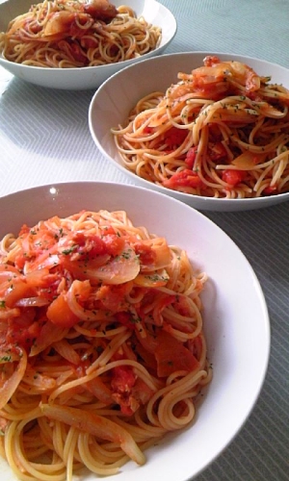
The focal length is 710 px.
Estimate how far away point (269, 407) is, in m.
0.639
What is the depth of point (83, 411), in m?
0.611
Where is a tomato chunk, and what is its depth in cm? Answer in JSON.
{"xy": [183, 180], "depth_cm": 81.0}
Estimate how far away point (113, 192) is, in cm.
73.1
